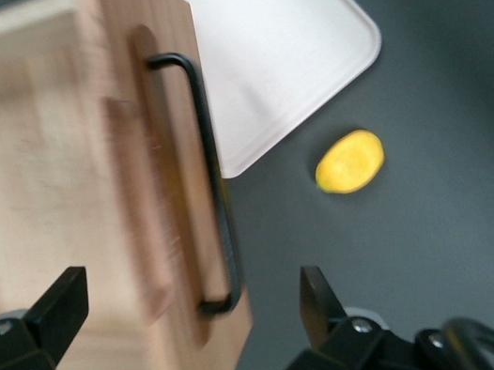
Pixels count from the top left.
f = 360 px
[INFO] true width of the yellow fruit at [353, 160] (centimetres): 5.7
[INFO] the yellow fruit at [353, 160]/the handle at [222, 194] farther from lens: yellow fruit
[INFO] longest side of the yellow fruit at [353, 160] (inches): 3.4
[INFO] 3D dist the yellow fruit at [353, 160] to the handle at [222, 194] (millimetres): 263
